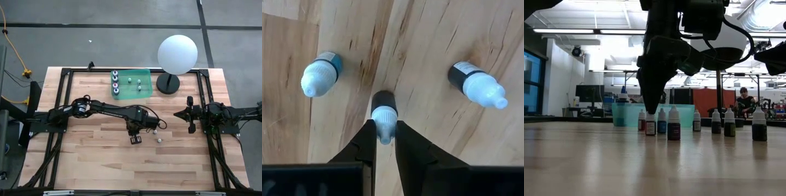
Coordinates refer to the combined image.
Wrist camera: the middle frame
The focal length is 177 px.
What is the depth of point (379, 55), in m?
0.127
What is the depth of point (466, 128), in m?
0.156
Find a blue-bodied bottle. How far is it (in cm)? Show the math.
Position in the image: (322, 73)
Opposite edges: (310, 63), (333, 84)
Apparent size = √((333 − 310)² + (84 − 63)²) = 31 px
Real size ≈ 1.7 cm
Depth = focal length × real size / apparent size = 177 × 1.7 / 31 = 9.7 cm
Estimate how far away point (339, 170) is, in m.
0.034
